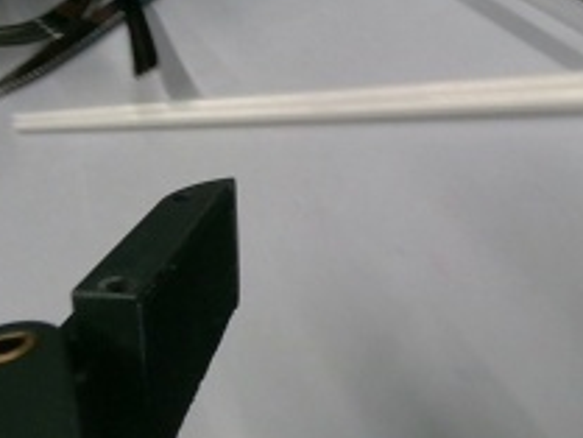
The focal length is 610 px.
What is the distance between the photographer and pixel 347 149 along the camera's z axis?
0.195 m

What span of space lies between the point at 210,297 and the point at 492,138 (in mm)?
125

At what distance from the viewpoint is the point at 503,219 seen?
0.164 metres

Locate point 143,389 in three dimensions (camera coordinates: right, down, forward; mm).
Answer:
(-16, 19, 71)

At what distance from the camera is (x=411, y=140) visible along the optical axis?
190 mm

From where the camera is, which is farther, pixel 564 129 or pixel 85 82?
pixel 85 82

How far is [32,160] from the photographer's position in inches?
9.10

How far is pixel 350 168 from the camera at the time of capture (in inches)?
7.46

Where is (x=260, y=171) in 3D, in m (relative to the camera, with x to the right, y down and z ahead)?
(-0.009, -0.016, 0.199)

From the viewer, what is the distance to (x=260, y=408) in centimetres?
15.2

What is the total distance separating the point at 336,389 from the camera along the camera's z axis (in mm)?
149

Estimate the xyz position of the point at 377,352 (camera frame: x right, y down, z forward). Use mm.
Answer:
(22, 33, 152)

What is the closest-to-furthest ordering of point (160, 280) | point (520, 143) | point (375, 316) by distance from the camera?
point (160, 280) < point (375, 316) < point (520, 143)

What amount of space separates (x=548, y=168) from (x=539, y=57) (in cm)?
5.1

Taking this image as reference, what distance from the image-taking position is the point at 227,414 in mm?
153

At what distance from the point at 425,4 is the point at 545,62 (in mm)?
59

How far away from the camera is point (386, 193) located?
18.0 centimetres

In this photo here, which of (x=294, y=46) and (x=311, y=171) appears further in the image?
(x=294, y=46)

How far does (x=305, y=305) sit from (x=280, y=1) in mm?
148

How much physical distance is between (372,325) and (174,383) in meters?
0.086

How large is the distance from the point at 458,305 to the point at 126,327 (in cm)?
10.3

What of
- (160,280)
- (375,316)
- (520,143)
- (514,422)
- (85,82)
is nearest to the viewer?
(160,280)

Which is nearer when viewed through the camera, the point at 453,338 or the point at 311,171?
the point at 453,338
